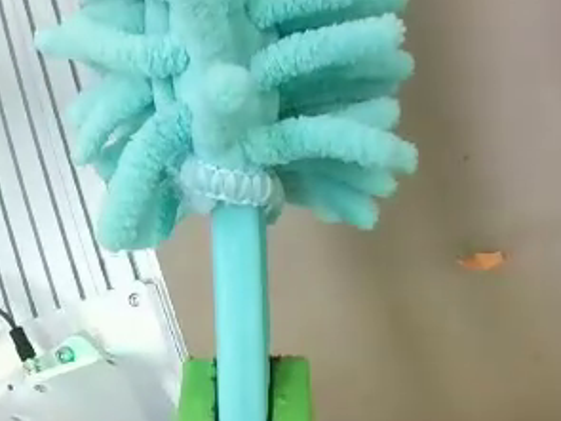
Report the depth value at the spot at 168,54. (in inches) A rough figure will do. 4 inches
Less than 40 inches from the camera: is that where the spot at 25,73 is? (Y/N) Y
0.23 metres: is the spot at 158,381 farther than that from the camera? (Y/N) Y
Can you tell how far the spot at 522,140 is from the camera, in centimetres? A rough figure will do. 32 centimetres
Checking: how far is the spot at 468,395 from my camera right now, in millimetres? 329 millimetres
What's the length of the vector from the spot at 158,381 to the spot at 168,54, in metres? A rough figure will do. 0.46 metres
